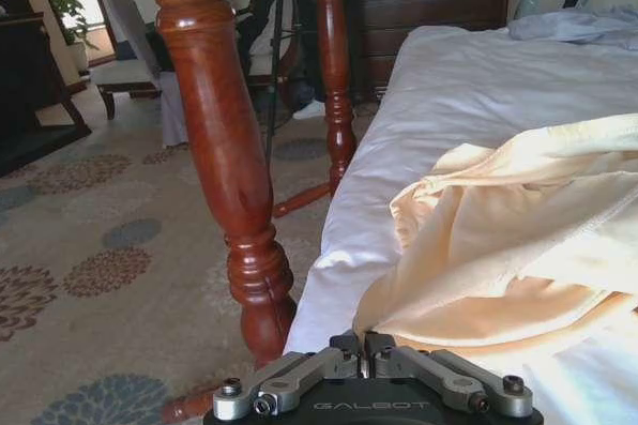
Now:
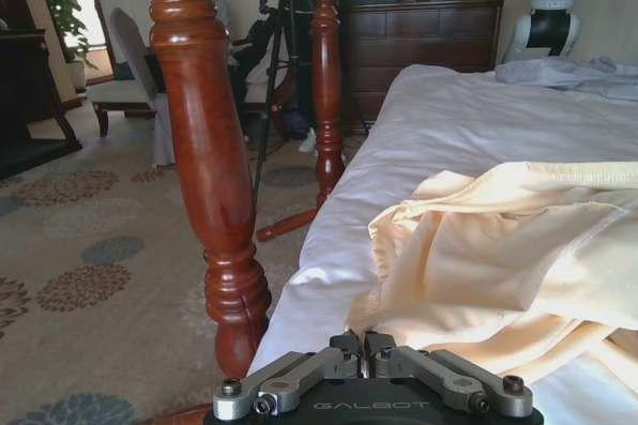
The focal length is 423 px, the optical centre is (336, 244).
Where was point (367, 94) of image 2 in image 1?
[375, 59]
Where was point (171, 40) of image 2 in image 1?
[179, 25]
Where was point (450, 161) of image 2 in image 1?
[467, 130]
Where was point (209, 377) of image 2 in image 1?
[235, 354]
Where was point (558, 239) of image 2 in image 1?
[586, 213]
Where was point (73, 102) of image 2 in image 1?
[77, 85]
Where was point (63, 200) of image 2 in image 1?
[78, 187]
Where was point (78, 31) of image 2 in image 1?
[76, 11]
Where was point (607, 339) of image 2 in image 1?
[636, 311]
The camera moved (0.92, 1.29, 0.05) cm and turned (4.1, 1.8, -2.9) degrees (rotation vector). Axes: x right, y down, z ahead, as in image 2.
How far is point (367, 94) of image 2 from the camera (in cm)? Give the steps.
Match in image 1: (375, 59)
Lens distortion: small
Without the rotation = (375, 59) rotated by (-4.1, -1.8, 2.9) degrees = (369, 96)
Disparity in x = 369 - 367 = 2 px, too small to triangulate
Depth by eye ≈ 316.9 cm
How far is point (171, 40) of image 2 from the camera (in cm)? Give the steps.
Match in image 1: (179, 25)
Lens distortion: small
Without the rotation = (179, 25) rotated by (-4.1, -1.8, 2.9) degrees = (180, 52)
Disparity in y = 52 - 40 = 12 px
Pixels from centre = 52 - 244 = -192 px
Depth = (focal length × move down - pixels from centre × move ahead) / disparity = (423 × 1.29 - (-192) × 0.05) / 12 = (545.67 - (-9.6)) / 12 = 555.27 / 12 = 46.3 cm
